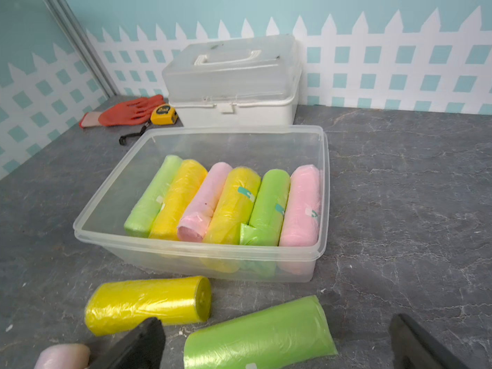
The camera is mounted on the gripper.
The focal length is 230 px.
distance, fingertips to the pink roll near 194,222 - 24.0 cm
Image-frame vertical shift to point the jaws at the green roll near 278,337 - Down
the yellow roll near 176,300 forward offset from the fingertips along the gripper's pointing direction - 12.2 cm
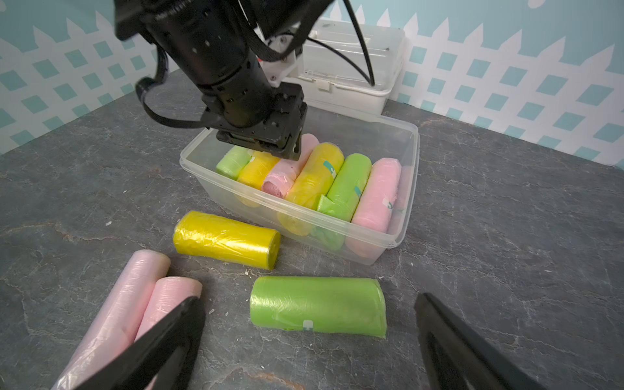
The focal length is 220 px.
distance, fingertips to the green roll near 328,305 - 15.0 cm
the pink roll near 280,179 forward offset from the fingertips along the gripper's pointing direction - 22.5 cm
